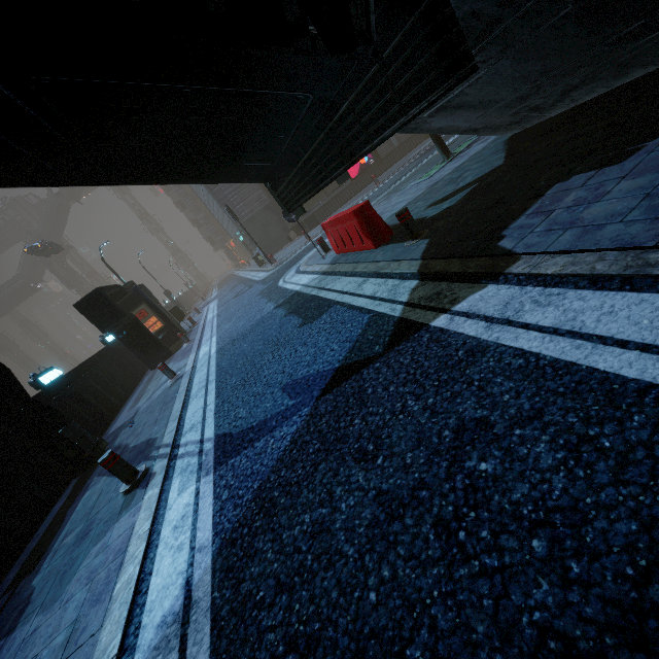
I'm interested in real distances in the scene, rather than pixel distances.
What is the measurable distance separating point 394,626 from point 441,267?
12.1 ft

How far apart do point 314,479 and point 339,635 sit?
105cm

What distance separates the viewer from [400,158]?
2220 cm

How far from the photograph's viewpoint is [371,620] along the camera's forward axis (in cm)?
158

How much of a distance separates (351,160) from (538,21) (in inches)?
105

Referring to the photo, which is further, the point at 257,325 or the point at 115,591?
the point at 257,325

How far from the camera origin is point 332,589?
5.95ft

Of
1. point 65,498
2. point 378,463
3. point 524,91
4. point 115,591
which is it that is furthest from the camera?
point 65,498

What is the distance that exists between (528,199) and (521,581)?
4.29 metres

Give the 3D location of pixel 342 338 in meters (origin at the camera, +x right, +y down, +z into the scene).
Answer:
(0.17, 0.12, 4.48)

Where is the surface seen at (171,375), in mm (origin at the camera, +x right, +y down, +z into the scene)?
(-4568, 1324, 9523)

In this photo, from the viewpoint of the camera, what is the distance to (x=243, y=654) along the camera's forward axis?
1.83m

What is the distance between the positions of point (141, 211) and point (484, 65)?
254 ft

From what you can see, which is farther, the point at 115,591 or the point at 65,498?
the point at 65,498

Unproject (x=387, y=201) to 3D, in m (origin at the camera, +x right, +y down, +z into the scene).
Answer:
(1.99, -4.38, 11.25)

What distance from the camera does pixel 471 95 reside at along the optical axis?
17.9 ft

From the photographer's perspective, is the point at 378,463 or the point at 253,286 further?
the point at 253,286

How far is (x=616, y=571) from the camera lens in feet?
3.97

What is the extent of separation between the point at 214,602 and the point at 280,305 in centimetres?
699

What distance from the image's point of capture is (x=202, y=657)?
1.97 m

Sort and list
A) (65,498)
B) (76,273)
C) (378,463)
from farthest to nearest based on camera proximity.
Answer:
1. (76,273)
2. (65,498)
3. (378,463)

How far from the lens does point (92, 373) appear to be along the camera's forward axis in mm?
11516

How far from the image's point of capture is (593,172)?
3.69 m
